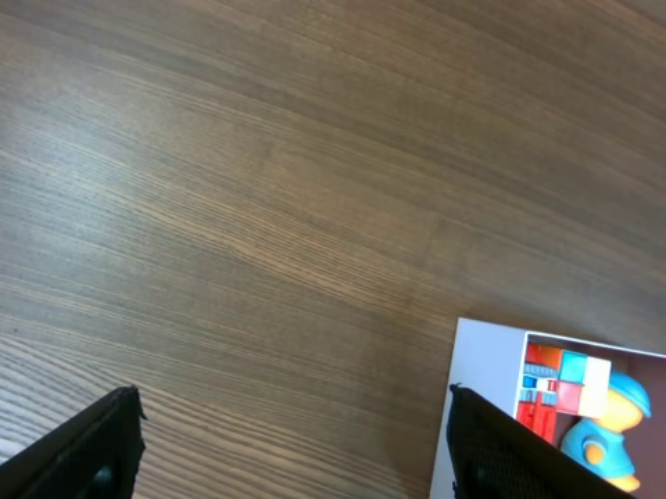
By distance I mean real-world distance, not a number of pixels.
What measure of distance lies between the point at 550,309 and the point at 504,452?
0.407m

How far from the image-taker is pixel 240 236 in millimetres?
369

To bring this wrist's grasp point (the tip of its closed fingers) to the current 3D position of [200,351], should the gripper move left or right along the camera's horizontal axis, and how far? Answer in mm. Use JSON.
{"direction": "left", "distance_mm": 99}

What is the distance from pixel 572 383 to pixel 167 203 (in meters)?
0.361

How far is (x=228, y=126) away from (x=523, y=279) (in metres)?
0.301

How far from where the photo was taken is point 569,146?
45.2 cm

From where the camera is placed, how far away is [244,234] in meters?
0.370

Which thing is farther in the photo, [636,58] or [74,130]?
[636,58]

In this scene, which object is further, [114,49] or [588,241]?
[588,241]

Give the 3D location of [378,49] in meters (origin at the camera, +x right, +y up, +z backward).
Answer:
(0.040, 0.180, -0.408)

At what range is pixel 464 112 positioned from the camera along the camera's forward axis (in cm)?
42.6

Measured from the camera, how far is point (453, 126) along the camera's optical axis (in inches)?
16.63

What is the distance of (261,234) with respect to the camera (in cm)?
37.4

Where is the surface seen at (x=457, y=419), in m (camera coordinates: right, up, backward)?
(0.025, -0.034, -0.093)

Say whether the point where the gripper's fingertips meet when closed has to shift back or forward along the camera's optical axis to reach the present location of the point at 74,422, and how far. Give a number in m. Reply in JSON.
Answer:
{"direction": "back", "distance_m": 0.022}

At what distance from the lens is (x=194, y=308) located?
0.357m

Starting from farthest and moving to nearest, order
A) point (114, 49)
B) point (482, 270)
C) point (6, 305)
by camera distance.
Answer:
1. point (482, 270)
2. point (114, 49)
3. point (6, 305)

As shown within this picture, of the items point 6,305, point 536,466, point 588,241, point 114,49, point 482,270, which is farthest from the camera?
point 588,241

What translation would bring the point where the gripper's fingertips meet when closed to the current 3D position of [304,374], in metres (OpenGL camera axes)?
(-0.016, -0.071, -0.282)

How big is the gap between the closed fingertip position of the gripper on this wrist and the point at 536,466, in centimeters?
4.8

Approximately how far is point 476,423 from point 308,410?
31.4 centimetres

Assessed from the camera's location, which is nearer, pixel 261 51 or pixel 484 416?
pixel 484 416

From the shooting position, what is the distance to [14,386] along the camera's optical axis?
32.1cm

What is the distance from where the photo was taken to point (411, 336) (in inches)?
15.82

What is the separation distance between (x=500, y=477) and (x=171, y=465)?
1.120ft

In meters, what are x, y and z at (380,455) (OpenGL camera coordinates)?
(0.041, -0.177, -0.390)

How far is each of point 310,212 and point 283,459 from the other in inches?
8.15
